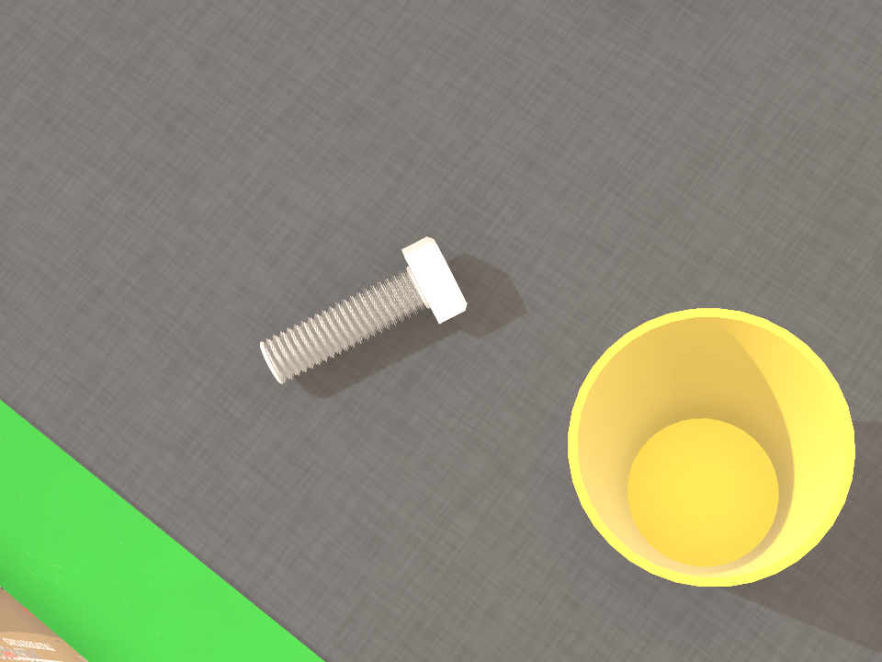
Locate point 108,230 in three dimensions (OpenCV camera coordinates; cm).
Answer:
(-14.6, -4.4, 64.5)

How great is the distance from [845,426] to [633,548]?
8.0cm

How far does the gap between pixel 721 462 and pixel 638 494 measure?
0.114 ft

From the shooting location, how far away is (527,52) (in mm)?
637

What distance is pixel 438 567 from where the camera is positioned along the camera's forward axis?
23.02 inches

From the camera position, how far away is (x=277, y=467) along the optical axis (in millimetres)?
605

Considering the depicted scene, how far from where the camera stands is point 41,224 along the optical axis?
65.0 cm

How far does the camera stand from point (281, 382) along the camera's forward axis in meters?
0.598

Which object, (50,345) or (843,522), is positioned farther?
(50,345)

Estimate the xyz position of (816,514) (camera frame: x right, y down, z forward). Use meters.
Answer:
(0.124, 0.061, 0.485)

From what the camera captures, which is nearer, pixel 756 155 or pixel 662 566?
pixel 662 566

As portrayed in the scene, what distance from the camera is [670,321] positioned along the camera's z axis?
48.9 cm

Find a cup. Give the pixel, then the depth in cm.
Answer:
(711, 447), 57.7 cm

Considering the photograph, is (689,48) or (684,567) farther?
(689,48)

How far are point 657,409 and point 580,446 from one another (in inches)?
3.17

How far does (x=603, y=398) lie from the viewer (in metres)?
0.505

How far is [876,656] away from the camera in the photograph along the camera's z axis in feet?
1.810

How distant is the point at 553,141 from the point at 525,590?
0.621 feet
